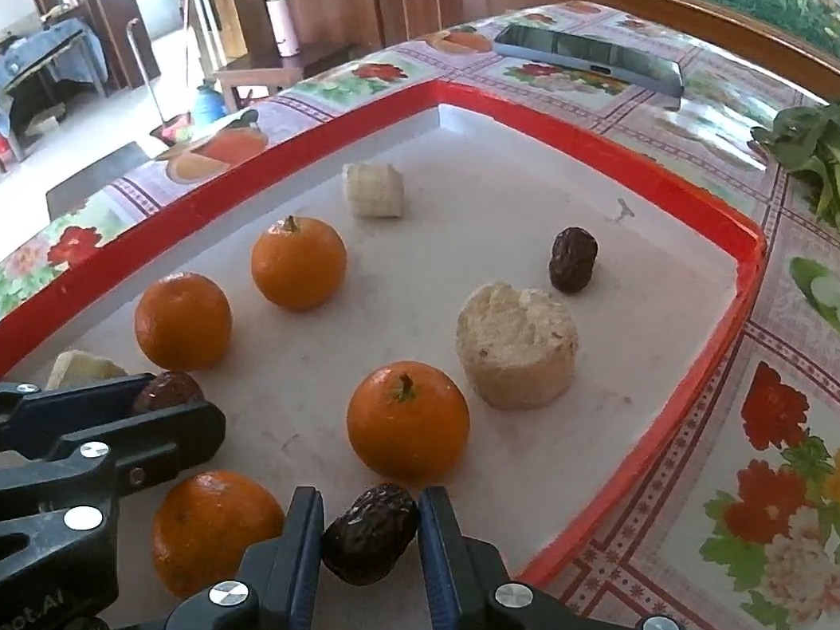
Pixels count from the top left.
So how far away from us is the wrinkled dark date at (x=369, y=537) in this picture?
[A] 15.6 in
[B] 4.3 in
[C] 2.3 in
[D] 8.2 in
B
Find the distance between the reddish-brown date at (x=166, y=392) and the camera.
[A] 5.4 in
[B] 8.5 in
A
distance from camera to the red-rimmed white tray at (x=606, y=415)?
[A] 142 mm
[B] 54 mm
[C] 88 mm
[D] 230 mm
A
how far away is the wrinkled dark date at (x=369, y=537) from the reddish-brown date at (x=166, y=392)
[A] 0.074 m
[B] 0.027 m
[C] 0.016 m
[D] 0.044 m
A
